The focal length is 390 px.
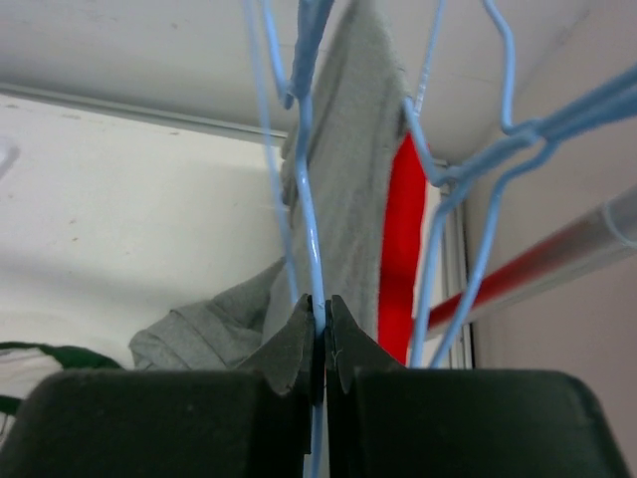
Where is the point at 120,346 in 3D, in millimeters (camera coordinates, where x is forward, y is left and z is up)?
(488, 254, -131)

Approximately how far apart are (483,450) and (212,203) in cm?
58.1

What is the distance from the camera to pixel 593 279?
0.427m

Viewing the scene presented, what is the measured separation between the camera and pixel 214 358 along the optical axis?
1.536 feet

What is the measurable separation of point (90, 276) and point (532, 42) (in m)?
0.654

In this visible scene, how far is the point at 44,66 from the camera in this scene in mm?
582

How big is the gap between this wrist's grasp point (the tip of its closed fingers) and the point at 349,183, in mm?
100

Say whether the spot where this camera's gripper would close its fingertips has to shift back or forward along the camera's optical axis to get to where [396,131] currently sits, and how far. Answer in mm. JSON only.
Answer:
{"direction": "forward", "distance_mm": 28}

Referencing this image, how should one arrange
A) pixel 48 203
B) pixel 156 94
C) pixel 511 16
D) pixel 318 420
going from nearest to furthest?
pixel 318 420 → pixel 511 16 → pixel 48 203 → pixel 156 94

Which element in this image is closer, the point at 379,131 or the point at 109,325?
the point at 379,131

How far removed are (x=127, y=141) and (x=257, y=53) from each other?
238 millimetres

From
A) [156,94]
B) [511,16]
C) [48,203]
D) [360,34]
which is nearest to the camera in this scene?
[360,34]

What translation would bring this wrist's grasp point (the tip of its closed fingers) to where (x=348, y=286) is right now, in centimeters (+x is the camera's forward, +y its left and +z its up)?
(6.1, -1.6, 0.0)

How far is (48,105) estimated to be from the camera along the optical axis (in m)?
0.587

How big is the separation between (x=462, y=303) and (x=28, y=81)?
2.374 ft

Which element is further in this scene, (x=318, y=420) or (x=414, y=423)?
(x=318, y=420)

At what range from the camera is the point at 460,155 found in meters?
0.719

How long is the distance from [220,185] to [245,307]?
0.196 metres

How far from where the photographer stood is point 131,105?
63.6 cm

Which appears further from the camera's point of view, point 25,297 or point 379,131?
point 25,297

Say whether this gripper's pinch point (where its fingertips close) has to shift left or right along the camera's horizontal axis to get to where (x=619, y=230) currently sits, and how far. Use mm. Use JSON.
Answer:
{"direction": "right", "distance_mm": 107}

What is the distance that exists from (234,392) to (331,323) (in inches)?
3.10

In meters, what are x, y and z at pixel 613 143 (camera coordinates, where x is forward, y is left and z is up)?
(0.418, -0.314, 0.106)

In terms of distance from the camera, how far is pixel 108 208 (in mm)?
547

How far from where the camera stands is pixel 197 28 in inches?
20.03

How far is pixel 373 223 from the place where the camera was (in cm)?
19.0

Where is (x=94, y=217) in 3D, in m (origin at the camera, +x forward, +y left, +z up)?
(0.539, 0.318, 0.033)
